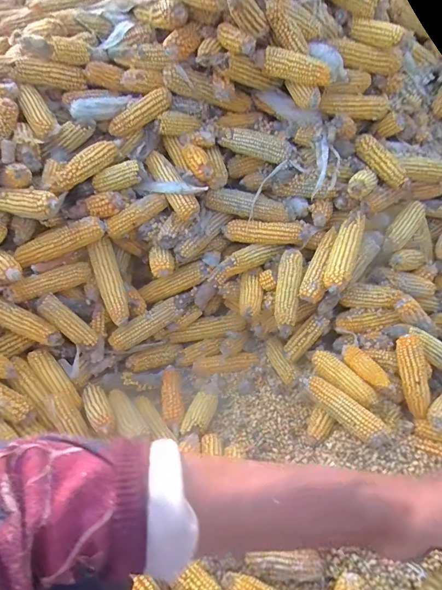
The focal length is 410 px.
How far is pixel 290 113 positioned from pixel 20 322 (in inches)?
26.39

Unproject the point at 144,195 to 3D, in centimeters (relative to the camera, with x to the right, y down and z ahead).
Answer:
(-15.7, -20.4, 84.1)

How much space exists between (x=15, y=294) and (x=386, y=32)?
0.858 meters

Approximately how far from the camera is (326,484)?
23.2 cm

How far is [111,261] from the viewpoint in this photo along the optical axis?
2.826 feet

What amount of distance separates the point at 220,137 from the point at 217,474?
71.5 cm

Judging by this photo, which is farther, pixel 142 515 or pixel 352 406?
pixel 352 406

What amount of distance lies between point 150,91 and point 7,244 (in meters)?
0.418

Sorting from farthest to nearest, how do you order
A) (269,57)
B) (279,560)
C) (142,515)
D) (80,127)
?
(80,127) > (269,57) > (279,560) > (142,515)

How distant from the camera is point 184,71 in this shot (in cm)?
77.6

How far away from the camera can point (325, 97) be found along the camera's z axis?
0.794 metres

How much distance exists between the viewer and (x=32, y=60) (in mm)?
785

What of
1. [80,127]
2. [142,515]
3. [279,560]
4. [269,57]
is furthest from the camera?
[80,127]

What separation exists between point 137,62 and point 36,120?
22.8 centimetres

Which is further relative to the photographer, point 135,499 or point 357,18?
point 357,18

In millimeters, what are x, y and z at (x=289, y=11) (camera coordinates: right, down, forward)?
(116, -483, 697)

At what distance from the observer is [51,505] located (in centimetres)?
19.6

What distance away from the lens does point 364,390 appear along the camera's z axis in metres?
0.770

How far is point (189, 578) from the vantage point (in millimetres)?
599

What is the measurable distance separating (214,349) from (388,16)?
77.1cm

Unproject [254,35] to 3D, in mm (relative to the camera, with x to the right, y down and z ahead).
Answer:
(57, -439, 691)

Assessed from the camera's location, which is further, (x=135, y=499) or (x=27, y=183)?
(x=27, y=183)

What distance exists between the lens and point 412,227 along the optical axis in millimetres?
843
